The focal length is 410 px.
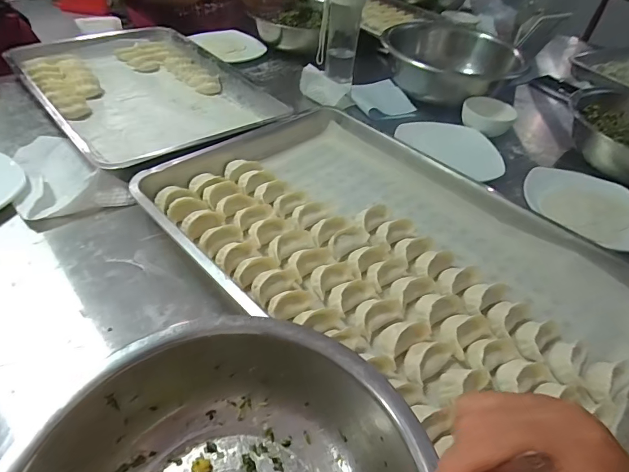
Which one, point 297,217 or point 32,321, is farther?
point 297,217

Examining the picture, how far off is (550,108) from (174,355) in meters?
0.892

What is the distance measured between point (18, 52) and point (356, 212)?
2.495 feet

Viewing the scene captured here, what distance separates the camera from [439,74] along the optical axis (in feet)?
2.824

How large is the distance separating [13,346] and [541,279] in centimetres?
62.1

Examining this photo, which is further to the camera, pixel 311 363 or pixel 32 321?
pixel 32 321

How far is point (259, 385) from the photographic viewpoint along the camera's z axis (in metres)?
0.366

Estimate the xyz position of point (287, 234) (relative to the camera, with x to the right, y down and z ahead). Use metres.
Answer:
(-0.034, -0.002, 0.515)

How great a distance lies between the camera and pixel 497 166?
70.6 cm

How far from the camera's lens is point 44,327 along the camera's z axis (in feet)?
1.383

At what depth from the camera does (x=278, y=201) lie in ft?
1.871

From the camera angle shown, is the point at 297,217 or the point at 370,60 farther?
the point at 370,60

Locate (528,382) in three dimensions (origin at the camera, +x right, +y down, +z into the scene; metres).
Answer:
(0.210, 0.144, 0.403)

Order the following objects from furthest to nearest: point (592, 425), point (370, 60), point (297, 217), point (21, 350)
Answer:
1. point (370, 60)
2. point (297, 217)
3. point (21, 350)
4. point (592, 425)

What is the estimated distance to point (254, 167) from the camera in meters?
0.622

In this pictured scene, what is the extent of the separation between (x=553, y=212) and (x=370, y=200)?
28.6 centimetres

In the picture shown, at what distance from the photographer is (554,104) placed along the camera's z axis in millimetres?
858

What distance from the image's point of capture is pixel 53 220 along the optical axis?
21.03 inches

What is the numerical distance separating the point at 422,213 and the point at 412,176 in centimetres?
7.4

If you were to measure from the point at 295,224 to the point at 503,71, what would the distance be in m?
0.697

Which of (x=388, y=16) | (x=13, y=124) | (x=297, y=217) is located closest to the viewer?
(x=297, y=217)

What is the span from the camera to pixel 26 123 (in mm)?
726

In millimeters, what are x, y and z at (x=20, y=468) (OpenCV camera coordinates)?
(-187, 148, 261)
